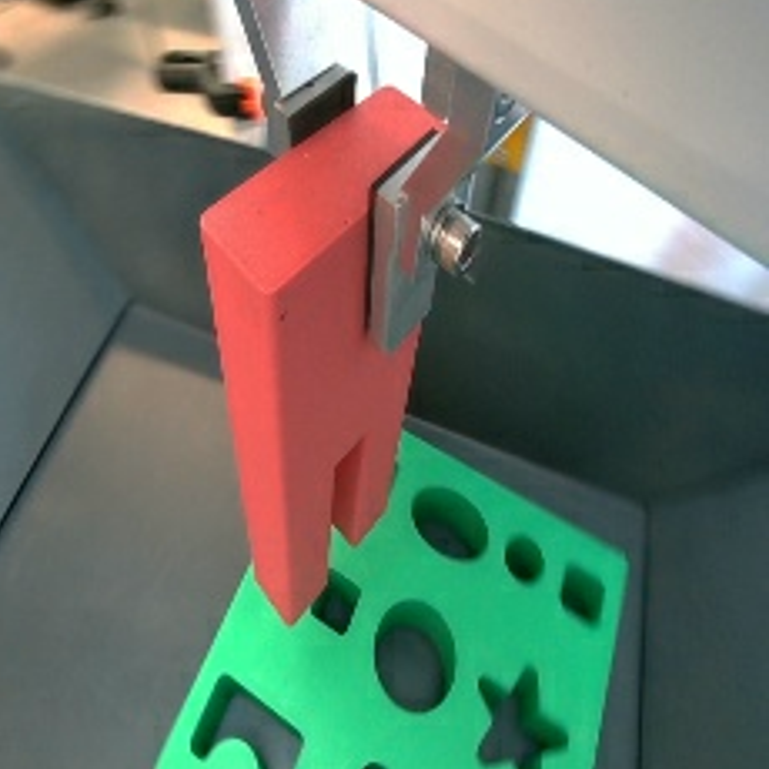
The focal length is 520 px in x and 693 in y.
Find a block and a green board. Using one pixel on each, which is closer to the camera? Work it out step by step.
Block: pixel (315, 409), depth ≈ 15.5 cm
Green board: pixel (463, 653), depth ≈ 33.2 cm
Compare the depths: 15.5 < 33.2
Closer: block
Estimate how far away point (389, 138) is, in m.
0.129
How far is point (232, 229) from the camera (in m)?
0.119
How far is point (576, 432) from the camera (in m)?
0.412
